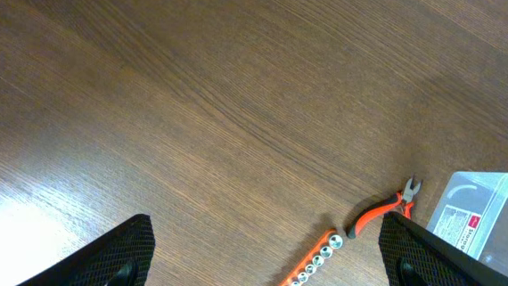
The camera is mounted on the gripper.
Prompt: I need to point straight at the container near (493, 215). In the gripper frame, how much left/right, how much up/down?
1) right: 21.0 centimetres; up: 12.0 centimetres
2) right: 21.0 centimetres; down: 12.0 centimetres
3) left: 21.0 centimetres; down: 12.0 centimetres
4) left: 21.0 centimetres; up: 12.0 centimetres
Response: 2) right: 21.0 centimetres; down: 12.0 centimetres

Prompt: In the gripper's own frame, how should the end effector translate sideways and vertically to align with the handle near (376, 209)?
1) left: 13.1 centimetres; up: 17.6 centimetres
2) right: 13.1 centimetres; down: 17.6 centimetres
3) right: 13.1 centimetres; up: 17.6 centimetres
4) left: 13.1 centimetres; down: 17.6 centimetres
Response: 2) right: 13.1 centimetres; down: 17.6 centimetres

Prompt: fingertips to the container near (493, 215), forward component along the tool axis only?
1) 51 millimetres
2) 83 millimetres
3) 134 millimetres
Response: 3) 134 millimetres

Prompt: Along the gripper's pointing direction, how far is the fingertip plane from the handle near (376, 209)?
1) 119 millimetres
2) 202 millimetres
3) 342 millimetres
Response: 2) 202 millimetres

